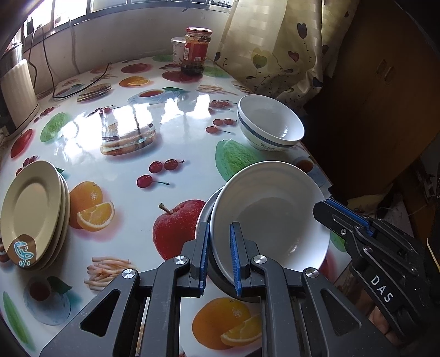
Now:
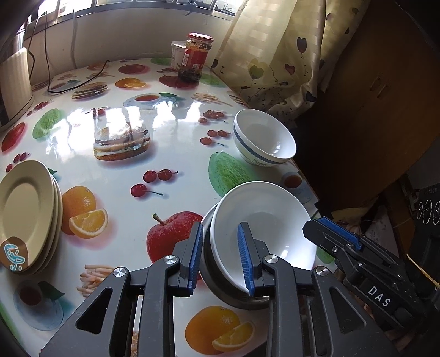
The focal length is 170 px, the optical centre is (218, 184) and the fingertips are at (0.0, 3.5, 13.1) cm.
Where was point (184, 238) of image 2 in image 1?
[192, 227]
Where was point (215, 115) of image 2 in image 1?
[221, 104]
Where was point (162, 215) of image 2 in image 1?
[168, 205]
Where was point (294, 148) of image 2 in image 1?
[302, 131]
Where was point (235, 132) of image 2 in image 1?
[240, 118]
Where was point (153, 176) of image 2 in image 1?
[158, 166]
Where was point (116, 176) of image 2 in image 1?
[123, 169]
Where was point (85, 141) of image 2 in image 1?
[92, 139]
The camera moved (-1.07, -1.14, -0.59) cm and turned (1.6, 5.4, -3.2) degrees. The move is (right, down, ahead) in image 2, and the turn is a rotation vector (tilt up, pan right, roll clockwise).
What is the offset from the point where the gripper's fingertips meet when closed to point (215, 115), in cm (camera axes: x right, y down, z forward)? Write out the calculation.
In image 1: (221, 104)
Lens distortion: small
With the camera's turn undone = (221, 104) rotated by (-1.6, -5.4, 3.2) degrees = (209, 109)
Parallax in x = 209 - 215 = -6 px, too small to triangulate
Depth ≈ 32.9 cm
Right of the camera ≈ -0.7 cm
Down from the camera ≈ -14.3 cm
From the fingertips = (right, down, depth) - fingertips = (-0.7, -14.3, 32.9) - (0.0, 3.5, 13.1) = (-0.7, -17.8, 19.8) cm
Between the fingers? no
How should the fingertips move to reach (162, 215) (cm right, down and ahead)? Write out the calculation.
In image 1: (168, 205)
Lens distortion: too large to triangulate
Depth ≈ 19.0 cm
Right of the camera ≈ -6.7 cm
Down from the camera ≈ 3.7 cm
From the fingertips = (right, down, depth) - fingertips = (-6.7, 3.7, 19.0) - (0.0, 3.5, 13.1) = (-6.7, 0.2, 5.9) cm
Between the fingers? no
